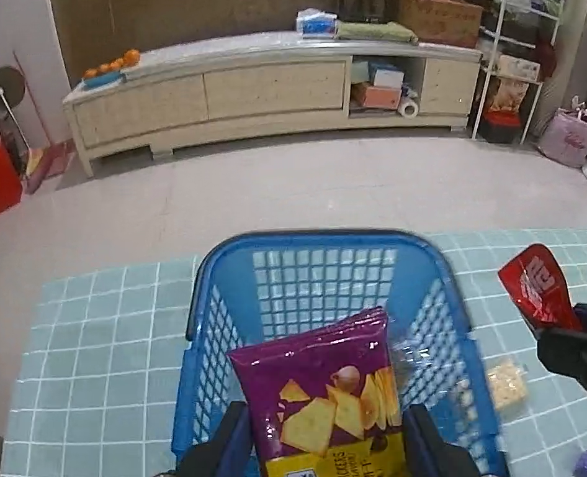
How far does the camera sit from the spot at [430, 56]?
A. 7.0ft B. 4.5ft
B
I want to know how far the spot at [338, 141] is from the camera.
A. 5.0ft B. 8.8ft C. 1.6ft D. 2.8ft
A
Say the depth of the spot at [156, 161].
A. 4.9ft B. 2.7ft
A
Which sits closer to the camera, the spot at [266, 402] or the spot at [28, 234], in this frame?
A. the spot at [28, 234] B. the spot at [266, 402]
B
Would you say the spot at [387, 21] lies more than 2.1ft from where the camera is?
A. Yes B. No
A
